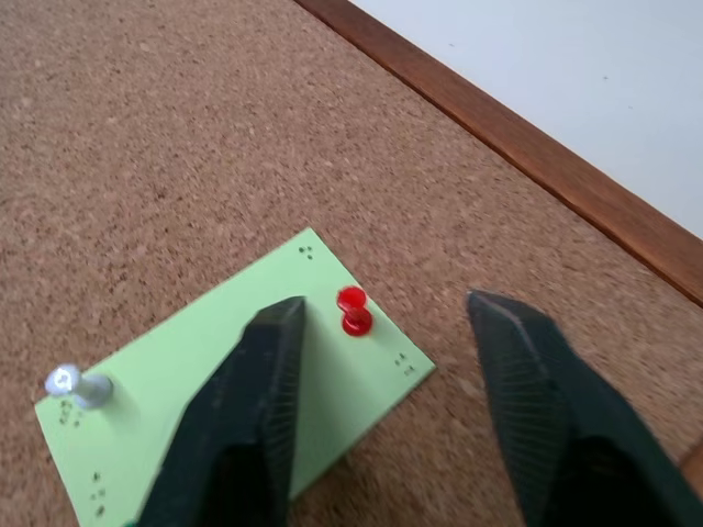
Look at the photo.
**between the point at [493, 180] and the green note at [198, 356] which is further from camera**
The point at [493, 180].

